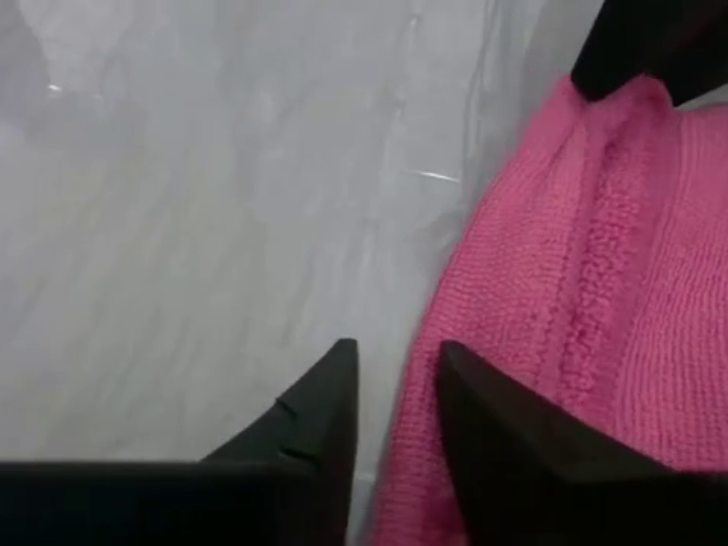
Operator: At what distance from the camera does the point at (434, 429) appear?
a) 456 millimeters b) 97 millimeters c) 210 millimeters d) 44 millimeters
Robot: b
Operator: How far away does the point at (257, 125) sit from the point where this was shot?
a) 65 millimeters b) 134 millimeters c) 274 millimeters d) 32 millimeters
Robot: b
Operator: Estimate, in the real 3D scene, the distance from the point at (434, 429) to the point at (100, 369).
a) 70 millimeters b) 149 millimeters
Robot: a
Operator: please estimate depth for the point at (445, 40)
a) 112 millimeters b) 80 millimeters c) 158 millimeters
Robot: c
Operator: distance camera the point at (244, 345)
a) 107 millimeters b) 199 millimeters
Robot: a
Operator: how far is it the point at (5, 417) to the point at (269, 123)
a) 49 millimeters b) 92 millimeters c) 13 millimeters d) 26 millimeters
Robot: b
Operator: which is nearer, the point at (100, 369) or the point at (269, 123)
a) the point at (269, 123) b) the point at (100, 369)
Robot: b
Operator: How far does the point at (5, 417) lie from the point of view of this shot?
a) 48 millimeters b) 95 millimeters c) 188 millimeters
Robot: b
